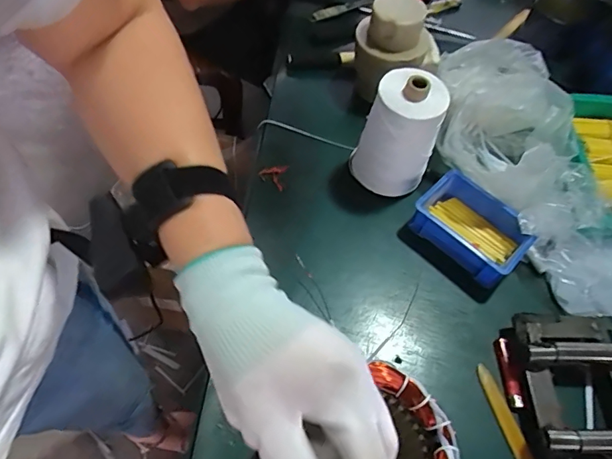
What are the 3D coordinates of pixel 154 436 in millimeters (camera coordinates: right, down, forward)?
(-343, 467, 1073)

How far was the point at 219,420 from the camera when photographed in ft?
1.697

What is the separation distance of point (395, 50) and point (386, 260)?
316mm

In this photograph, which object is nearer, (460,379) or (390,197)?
(460,379)

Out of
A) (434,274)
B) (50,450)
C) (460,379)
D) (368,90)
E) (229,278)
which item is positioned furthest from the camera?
(50,450)

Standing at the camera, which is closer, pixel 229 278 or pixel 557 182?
pixel 229 278

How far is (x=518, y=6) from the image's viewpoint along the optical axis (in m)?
0.923

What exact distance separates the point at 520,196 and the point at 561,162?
73 mm

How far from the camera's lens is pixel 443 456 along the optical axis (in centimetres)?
36.2

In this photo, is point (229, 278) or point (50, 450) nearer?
point (229, 278)

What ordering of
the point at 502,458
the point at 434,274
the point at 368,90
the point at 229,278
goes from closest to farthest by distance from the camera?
the point at 229,278 < the point at 502,458 < the point at 434,274 < the point at 368,90

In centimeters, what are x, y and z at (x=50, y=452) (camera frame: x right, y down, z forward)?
(-62.6, 54.6, 116.2)

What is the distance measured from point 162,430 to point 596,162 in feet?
3.301

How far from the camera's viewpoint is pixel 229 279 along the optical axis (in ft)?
0.873

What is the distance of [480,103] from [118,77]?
20.41 inches

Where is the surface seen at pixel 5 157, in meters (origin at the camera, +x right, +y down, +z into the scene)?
(-0.210, -0.050, 0.332)

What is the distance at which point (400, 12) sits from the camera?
666 millimetres

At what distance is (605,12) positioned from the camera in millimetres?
730

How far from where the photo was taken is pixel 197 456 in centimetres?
50.6

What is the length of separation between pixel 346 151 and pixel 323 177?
0.053 meters

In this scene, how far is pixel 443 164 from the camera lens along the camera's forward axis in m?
0.699

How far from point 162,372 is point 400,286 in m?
0.877

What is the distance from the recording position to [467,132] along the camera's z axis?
0.672 metres
